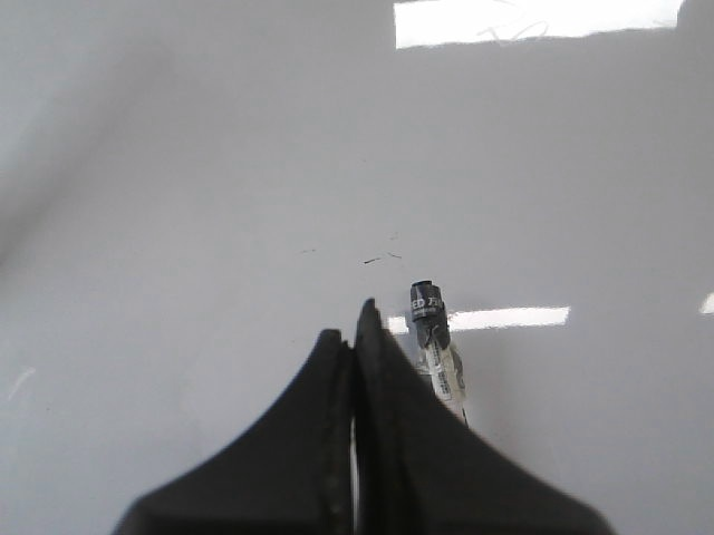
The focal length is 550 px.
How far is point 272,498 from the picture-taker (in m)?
0.057

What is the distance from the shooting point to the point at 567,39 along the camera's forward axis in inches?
16.24

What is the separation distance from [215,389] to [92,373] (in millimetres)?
82

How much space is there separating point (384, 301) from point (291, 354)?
0.233ft

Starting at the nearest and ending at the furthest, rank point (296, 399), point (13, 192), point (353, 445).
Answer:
point (296, 399) → point (353, 445) → point (13, 192)

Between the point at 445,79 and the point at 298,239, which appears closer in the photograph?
the point at 298,239

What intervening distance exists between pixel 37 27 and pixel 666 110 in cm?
47.2

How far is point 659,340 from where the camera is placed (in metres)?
0.361

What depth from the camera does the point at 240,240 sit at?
1.245ft

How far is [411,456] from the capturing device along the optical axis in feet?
0.233

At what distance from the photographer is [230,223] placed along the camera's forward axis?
382 mm

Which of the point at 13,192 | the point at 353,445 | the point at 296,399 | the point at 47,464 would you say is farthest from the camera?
the point at 13,192

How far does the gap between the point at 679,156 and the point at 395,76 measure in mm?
210

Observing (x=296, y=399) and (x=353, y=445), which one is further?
(x=353, y=445)

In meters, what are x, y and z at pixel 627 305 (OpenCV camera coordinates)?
(0.179, 0.042, 0.366)

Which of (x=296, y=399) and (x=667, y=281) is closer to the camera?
(x=296, y=399)

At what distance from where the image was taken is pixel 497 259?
0.375 meters

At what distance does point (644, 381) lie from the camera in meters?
0.355

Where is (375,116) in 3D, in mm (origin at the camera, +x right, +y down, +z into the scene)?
(13, -92, 400)

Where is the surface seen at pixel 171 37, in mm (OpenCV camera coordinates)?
(-141, -155, 415)

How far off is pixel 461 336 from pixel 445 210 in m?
0.087

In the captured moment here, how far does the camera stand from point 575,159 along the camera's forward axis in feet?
1.282

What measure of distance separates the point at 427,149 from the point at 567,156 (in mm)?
99
